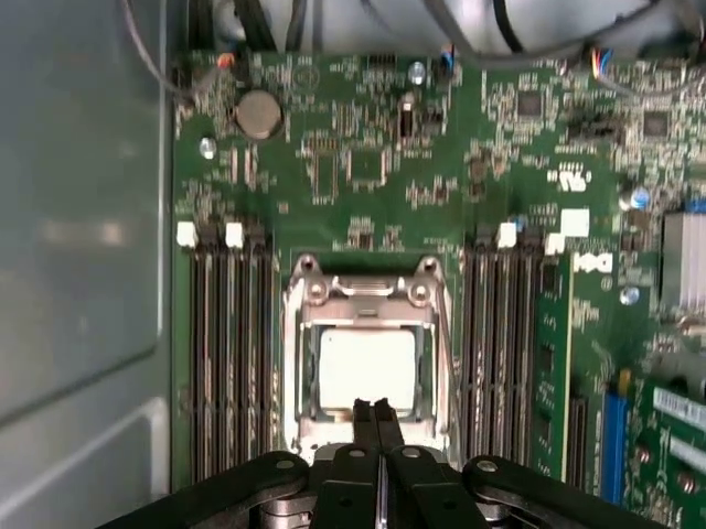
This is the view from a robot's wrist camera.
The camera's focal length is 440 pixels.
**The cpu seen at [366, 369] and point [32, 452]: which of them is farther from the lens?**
The cpu seen at [366, 369]

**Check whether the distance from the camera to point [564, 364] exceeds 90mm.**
Yes

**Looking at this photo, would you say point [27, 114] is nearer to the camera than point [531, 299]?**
Yes

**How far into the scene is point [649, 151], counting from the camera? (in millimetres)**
Approx. 202mm

